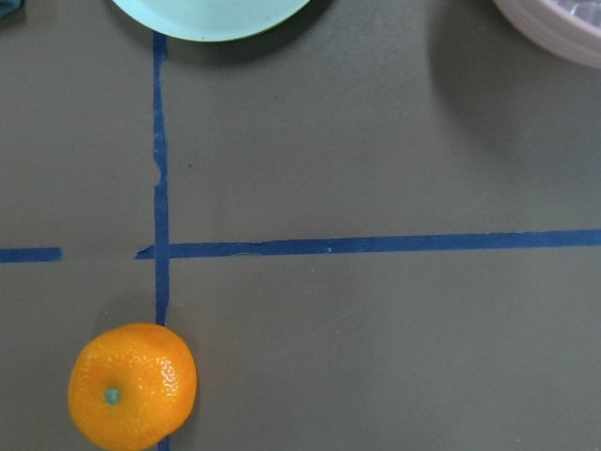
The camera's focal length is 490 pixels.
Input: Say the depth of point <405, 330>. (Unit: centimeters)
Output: Roughly 31.8cm.
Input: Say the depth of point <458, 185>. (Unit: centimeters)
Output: Roughly 31.8cm.
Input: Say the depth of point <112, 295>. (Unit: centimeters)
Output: Roughly 33.6cm.
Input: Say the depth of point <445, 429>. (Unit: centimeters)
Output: Roughly 31.3cm.
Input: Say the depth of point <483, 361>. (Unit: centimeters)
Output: Roughly 31.3cm.
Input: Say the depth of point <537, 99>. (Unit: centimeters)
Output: Roughly 31.5cm.
